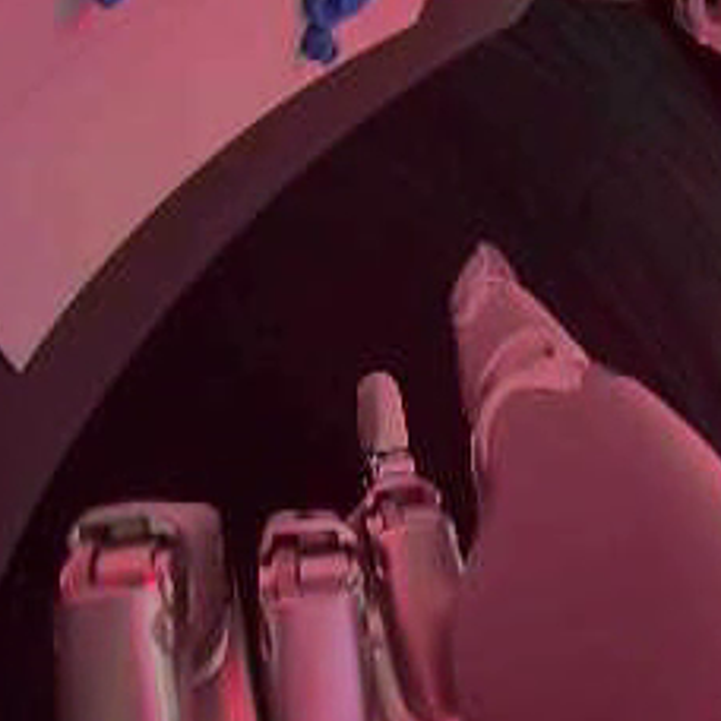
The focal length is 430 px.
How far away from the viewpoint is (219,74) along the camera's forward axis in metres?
0.242

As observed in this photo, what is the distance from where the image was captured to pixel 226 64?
9.45 inches

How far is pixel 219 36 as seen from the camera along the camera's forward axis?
21.9 centimetres

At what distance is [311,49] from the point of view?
0.283m

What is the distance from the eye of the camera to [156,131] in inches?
8.92

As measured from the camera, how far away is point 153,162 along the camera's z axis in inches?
9.46

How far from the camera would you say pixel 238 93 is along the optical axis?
269 millimetres

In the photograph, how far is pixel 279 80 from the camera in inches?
11.67

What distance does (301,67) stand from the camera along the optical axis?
0.306 meters
